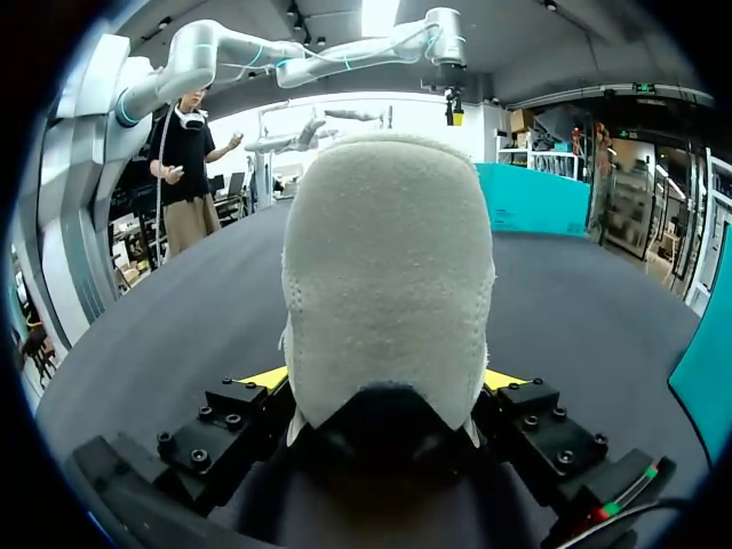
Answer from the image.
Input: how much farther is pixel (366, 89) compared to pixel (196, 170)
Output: around 270.1 cm
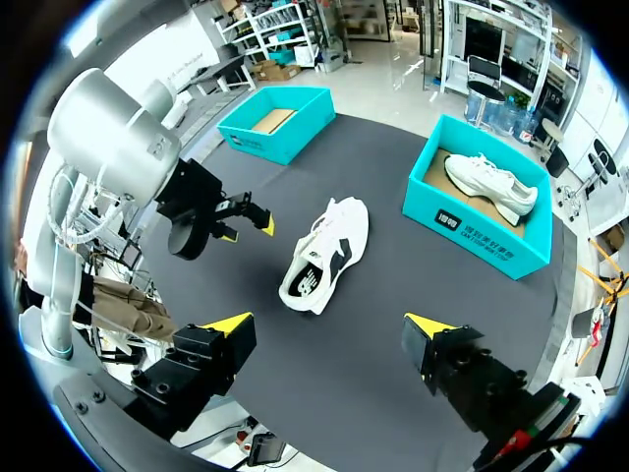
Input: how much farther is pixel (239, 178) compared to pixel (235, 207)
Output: around 42.7 cm
